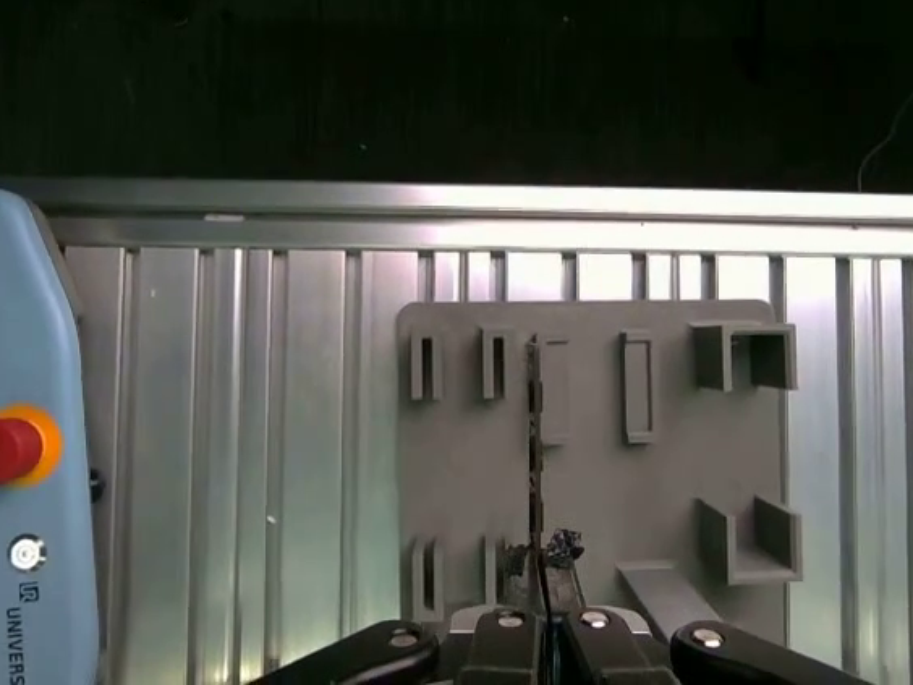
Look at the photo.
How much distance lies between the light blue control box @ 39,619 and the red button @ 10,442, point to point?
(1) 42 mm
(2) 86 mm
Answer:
2
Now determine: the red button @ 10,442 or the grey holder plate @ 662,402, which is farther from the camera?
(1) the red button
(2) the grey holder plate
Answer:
2
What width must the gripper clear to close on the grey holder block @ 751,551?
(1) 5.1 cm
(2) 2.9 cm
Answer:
1
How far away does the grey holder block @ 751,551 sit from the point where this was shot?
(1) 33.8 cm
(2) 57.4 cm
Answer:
1
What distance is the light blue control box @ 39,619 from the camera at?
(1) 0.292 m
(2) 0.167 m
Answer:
1
